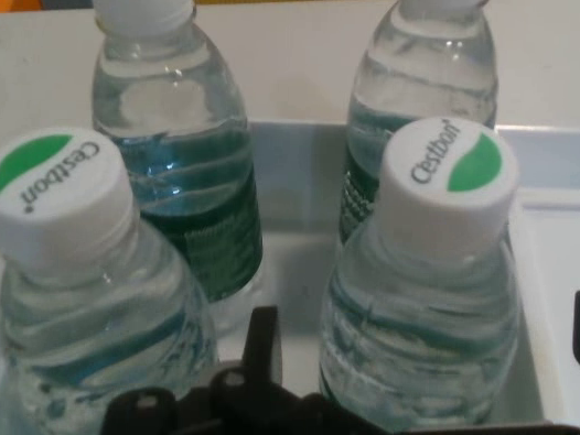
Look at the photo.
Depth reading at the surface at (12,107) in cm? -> 45.9
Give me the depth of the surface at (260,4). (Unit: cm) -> 54.1
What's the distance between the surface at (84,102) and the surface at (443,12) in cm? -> 30.3
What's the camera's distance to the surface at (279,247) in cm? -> 37.7
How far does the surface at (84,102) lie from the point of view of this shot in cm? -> 46.2
